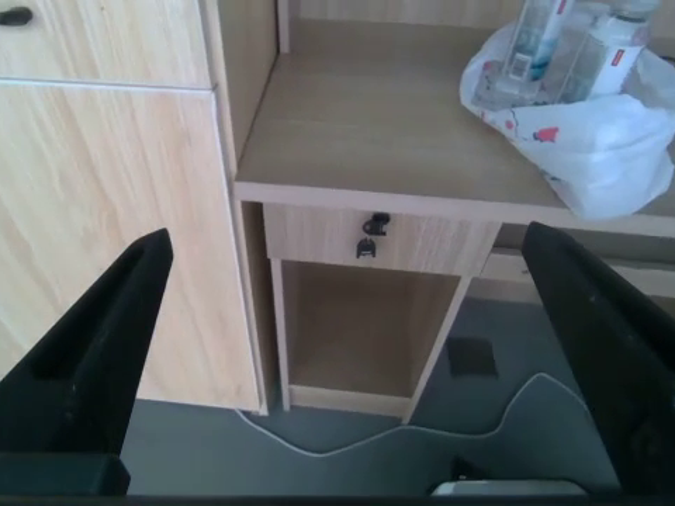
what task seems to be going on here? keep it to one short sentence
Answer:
it's not clear, but the gripper may be heading for the small drawer under the desk.
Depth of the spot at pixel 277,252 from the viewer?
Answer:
0.585m.
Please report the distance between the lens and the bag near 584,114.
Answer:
0.459m.
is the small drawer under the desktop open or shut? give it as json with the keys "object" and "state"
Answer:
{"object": "small drawer", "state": "shut"}
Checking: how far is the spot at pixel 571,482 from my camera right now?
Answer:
0.899m.
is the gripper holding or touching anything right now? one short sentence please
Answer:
no, the gripper's jaws are open and nothing is between them.
